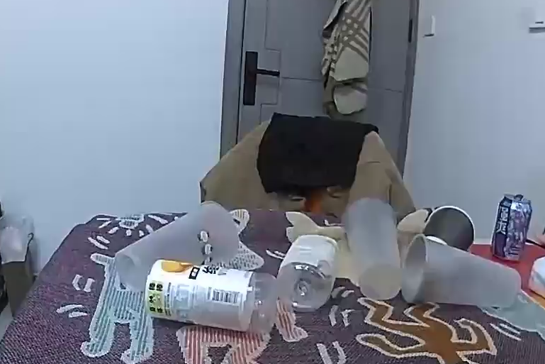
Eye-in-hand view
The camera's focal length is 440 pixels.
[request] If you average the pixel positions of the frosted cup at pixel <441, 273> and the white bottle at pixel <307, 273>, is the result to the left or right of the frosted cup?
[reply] Left
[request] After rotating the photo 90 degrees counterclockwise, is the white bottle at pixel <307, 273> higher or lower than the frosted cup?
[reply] Lower
